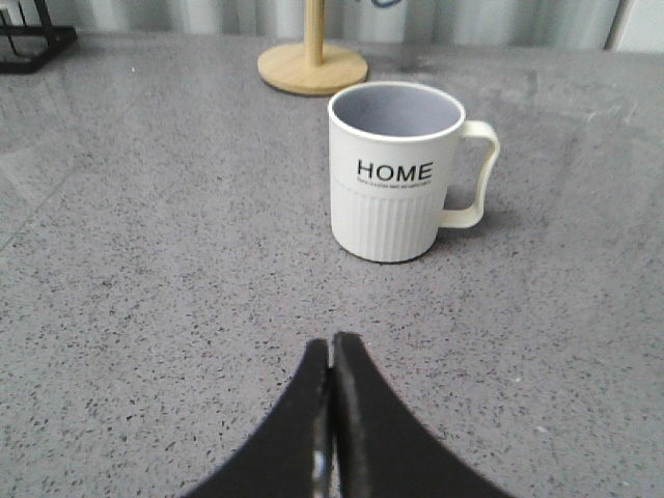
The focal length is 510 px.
Suppose the image is mirrored across its vertical midline. Is the black rack at <58, 36> then left or right of centre?

right

If the image were flipped top to bottom before planning, on which side, left or right, would the black rack at <58, 36> appear?

left

